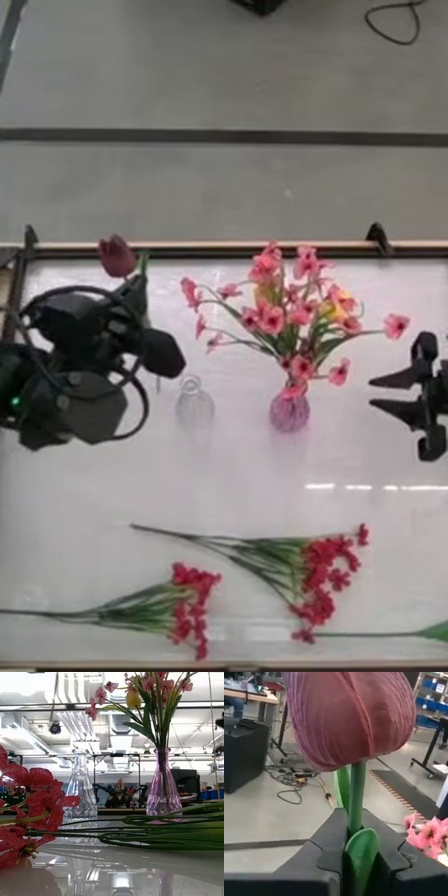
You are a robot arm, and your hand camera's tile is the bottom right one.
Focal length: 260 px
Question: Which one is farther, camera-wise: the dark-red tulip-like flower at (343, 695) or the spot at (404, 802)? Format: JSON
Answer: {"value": "spot at (404, 802)"}

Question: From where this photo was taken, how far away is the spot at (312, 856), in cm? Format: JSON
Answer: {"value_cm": 7}

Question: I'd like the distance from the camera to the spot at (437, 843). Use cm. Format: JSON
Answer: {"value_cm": 25}

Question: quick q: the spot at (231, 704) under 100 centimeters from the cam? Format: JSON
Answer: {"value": false}

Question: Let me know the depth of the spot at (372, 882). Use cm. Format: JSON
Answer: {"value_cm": 7}

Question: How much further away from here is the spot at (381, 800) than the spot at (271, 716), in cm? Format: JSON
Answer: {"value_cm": 55}

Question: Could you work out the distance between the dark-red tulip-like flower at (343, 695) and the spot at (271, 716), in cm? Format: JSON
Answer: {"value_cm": 309}

